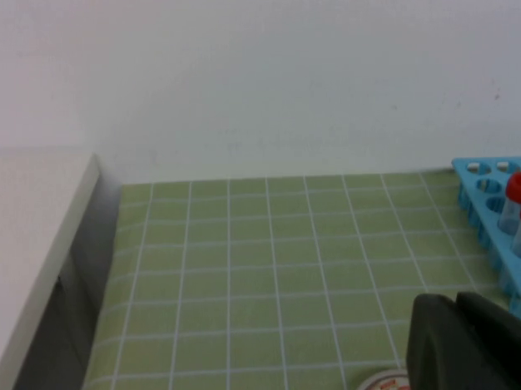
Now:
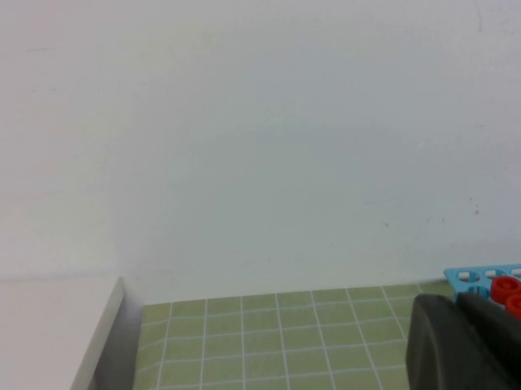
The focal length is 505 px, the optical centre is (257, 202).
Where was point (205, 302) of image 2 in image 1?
[190, 184]
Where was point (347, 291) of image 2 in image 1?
[343, 178]
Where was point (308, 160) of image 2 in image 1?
[312, 25]
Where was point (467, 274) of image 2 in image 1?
[477, 165]
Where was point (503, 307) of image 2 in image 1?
[519, 207]
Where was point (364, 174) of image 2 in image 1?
[376, 45]
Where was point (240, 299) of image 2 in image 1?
[228, 183]
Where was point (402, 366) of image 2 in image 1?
[397, 260]
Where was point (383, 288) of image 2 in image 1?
[382, 177]
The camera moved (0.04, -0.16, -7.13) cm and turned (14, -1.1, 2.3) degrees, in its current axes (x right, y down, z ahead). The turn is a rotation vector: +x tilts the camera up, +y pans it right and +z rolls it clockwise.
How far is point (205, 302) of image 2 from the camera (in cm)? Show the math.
Match in image 1: (190, 184)
Lens distortion: small
Without the rotation = (190, 184) rotated by (-14, 1.1, -2.3) degrees = (200, 311)
Disparity in y = 311 - 302 = 9 px, too small to triangulate
Depth ~ 74.1 cm
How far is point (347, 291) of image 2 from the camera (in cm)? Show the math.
Match in image 1: (343, 178)
Lens distortion: small
Without the rotation = (343, 178) rotated by (-14, 1.1, -2.3) degrees = (356, 299)
Disparity in x = 356 - 347 = 9 px, too small to triangulate
Depth ~ 74.4 cm
